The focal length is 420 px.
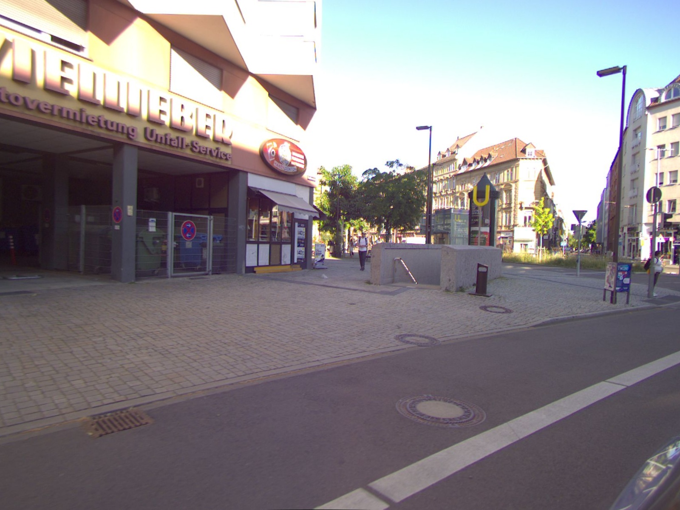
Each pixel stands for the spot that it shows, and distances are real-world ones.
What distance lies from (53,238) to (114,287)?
4945 millimetres

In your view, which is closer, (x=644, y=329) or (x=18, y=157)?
(x=644, y=329)

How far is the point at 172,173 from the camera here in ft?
53.8

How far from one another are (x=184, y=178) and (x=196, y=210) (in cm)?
137

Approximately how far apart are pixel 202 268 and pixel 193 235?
121 centimetres

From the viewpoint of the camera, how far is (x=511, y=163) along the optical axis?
234 ft

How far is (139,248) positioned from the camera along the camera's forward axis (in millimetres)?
11653

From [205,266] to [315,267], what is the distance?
5.57 m

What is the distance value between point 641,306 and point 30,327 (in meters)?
15.3

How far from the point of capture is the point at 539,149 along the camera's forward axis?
228 feet

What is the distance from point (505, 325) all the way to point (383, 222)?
70.7ft

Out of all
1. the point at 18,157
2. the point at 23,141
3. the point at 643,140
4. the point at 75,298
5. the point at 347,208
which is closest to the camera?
the point at 75,298

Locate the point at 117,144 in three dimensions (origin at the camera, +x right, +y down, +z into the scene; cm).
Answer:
(-589, -282, 1088)

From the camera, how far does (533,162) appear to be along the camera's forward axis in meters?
68.5

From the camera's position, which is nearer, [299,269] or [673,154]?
[299,269]

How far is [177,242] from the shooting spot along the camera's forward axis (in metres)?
15.1

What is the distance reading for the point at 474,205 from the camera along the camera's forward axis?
23879 millimetres

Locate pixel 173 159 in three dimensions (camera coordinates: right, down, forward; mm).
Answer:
(-5514, -3034, 13655)

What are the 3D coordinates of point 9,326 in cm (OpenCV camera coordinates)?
(-474, 99, 584)

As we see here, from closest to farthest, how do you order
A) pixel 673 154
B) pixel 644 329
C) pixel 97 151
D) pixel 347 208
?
pixel 644 329, pixel 97 151, pixel 347 208, pixel 673 154

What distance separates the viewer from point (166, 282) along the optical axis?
10790 millimetres

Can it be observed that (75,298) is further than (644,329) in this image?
No

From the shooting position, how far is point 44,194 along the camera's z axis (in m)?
12.8
